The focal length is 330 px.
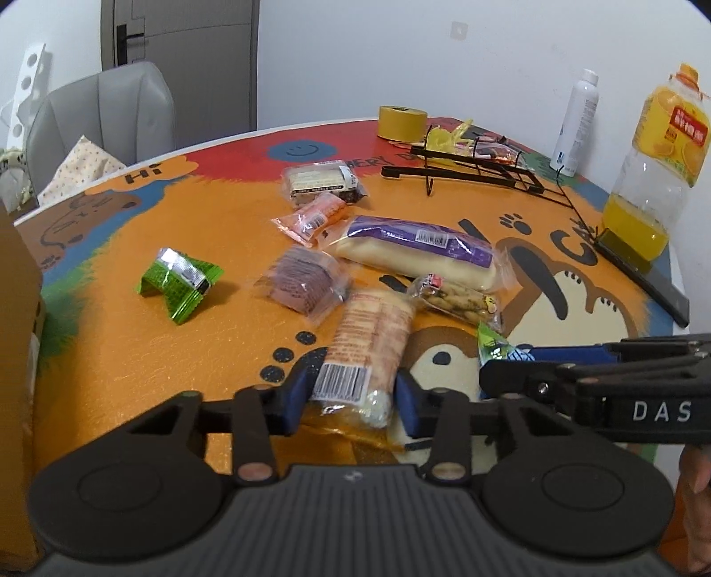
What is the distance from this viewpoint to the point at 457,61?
712 millimetres

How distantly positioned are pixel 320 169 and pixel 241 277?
0.143 metres

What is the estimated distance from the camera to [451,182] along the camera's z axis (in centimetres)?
39.0

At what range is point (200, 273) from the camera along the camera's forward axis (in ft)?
0.630

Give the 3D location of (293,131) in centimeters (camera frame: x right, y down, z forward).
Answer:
(-9.8, -27.6, 49.8)

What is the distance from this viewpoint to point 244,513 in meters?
0.047

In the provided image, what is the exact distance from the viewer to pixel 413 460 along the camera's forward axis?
144mm

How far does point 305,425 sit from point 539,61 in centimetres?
87.3

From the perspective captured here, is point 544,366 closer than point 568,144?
Yes

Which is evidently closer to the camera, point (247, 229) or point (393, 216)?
point (247, 229)

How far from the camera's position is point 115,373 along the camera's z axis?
156 millimetres

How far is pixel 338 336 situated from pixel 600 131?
2.512ft

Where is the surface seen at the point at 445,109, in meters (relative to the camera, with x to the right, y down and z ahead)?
(0.272, -0.544, 0.823)

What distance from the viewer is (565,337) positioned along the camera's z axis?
212mm

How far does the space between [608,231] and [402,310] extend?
1.218 ft

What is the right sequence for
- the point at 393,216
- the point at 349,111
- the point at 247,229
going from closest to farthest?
the point at 247,229 → the point at 393,216 → the point at 349,111

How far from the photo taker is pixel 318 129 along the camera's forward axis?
1.678 ft
